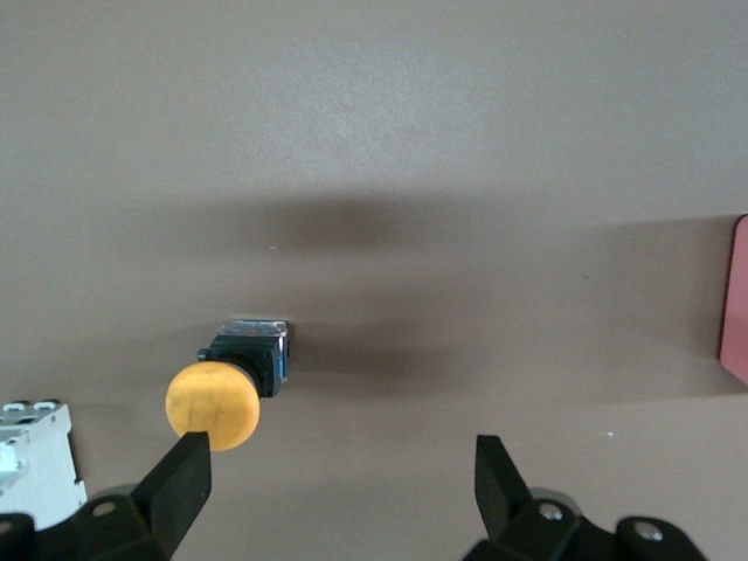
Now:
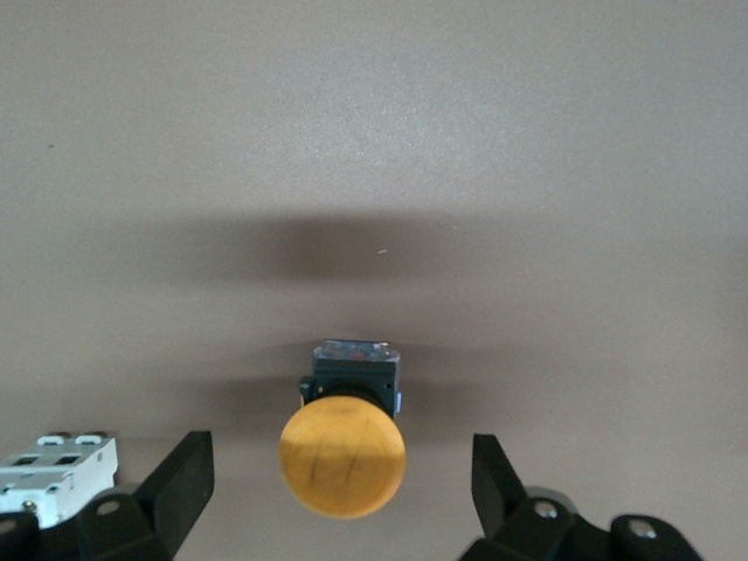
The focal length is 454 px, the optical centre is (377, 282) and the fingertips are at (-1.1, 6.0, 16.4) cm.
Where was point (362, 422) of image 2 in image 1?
[222, 379]
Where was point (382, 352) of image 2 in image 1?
[274, 329]
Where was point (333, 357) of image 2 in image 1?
[232, 333]
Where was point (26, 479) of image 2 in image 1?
out of view
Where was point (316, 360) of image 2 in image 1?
[216, 336]
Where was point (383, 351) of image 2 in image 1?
[276, 328]
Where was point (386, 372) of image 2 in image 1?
[268, 344]
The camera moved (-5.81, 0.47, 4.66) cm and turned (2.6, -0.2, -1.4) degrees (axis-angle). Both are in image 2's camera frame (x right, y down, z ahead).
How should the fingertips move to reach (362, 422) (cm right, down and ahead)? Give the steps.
In image 1: (222, 379)
Lens distortion: small
With the camera's turn undone = (222, 379) rotated by (-2.6, 0.2, 1.4) degrees = (220, 397)
Parallax in x = 220 - 362 = -142 px
Pixels from centre = 220 - 377 = -157 px
Depth = (focal length × move right - pixels from centre × move ahead) / parallax = (454 × (-5.81) - (-157) × 4.66) / (-142) = (-2637.74 - (-731.62)) / (-142) = -1906.12 / (-142) = 13.4 cm
Right of the camera = (x - centre x) × depth / focal length = (362 - 377) × 13.4 / 454 = -0.4 cm
Down from the camera = (y - centre y) × depth / focal length = (422 - 282) × 13.4 / 454 = 4.1 cm
Offset = (right, down, depth) - fingertips = (-0.4, 4.1, 13.4) - (-1.1, 6.0, 16.4) = (0.7, -1.9, -3.0) cm
Between the fingers? no
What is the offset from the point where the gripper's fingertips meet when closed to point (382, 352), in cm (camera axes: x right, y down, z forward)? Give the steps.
In image 1: (274, 329)
Lens distortion: small
With the camera's turn undone = (274, 329) rotated by (-2.6, 0.2, 1.4) degrees = (274, 347)
Parallax in x = 274 - 382 = -108 px
Pixels from centre = 274 - 377 = -103 px
Depth = (focal length × move right - pixels from centre × move ahead) / parallax = (454 × (-5.81) - (-103) × 4.66) / (-108) = (-2637.74 - (-479.98)) / (-108) = -2157.76 / (-108) = 20.0 cm
Right of the camera = (x - centre x) × depth / focal length = (382 - 377) × 20.0 / 454 = 0.2 cm
Down from the camera = (y - centre y) × depth / focal length = (352 - 282) × 20.0 / 454 = 3.1 cm
Offset = (right, down, depth) - fingertips = (0.2, 3.1, 20.0) - (-1.1, 6.0, 16.4) = (1.3, -2.9, 3.6) cm
Between the fingers? no
